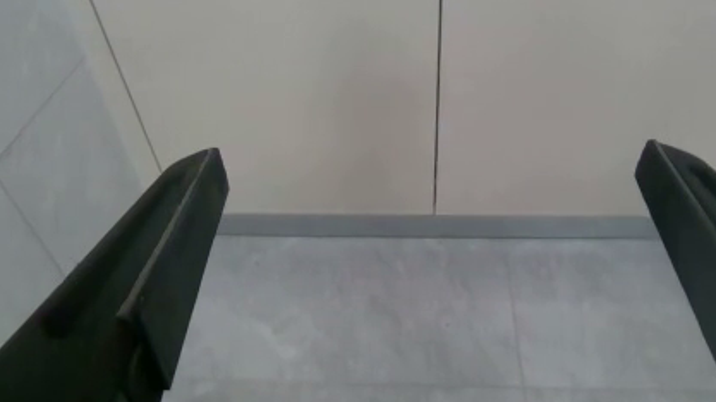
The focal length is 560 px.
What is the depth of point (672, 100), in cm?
71.4
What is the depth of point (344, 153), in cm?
79.8
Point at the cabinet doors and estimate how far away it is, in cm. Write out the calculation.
Location: (275, 45)
Endpoints: (112, 43), (436, 43)
Apparent span = 436 − 112 = 324 px
Physical span ≈ 39.0 cm
Depth = focal length × physical span / apparent span = 560 × 39.0 / 324 = 67.4 cm
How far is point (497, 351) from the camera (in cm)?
83.2
